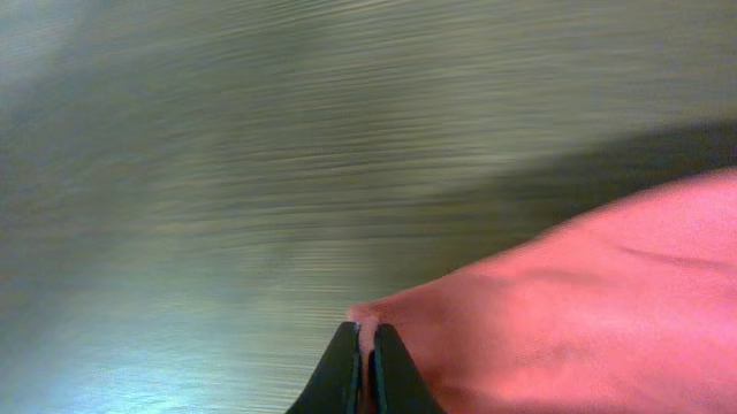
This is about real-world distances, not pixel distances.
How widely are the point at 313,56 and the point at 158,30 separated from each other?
0.095 meters

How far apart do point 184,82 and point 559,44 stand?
0.589ft

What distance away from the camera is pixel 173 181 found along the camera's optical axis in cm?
19.3

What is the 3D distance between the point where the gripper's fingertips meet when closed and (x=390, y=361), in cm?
2.5

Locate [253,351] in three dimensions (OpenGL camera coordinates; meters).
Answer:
(-0.052, -0.068, -0.173)

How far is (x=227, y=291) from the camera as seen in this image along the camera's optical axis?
179 mm

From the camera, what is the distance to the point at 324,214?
6.69 inches

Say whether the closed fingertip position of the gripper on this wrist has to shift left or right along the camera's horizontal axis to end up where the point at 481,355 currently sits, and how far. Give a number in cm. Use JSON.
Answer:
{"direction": "right", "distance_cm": 4.7}

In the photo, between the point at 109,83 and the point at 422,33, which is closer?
the point at 422,33

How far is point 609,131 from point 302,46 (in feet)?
0.456

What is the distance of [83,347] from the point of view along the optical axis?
0.197m

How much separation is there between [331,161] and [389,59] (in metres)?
0.053

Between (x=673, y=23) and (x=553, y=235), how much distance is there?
0.092m

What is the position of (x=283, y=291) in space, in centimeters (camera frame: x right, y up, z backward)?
(-3.7, -3.9, -17.2)

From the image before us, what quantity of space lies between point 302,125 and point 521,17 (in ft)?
0.347

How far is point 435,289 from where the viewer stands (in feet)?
0.505

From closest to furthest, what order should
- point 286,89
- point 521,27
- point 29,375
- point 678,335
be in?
point 678,335, point 521,27, point 286,89, point 29,375

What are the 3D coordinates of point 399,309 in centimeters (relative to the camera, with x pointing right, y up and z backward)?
(1.4, -4.3, -15.5)

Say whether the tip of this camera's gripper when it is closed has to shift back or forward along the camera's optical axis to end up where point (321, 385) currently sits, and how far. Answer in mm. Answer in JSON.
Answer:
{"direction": "back", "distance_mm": 33}

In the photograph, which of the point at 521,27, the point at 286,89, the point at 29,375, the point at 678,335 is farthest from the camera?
the point at 29,375

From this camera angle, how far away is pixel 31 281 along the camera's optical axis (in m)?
0.212

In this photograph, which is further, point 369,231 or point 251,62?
point 251,62

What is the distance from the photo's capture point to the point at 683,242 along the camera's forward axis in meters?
0.136

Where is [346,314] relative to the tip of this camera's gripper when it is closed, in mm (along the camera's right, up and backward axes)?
(-8, -13, -69)

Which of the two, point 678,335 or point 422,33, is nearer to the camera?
point 678,335

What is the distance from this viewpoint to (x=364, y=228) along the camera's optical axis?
0.165 metres

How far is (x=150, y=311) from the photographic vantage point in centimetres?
18.9
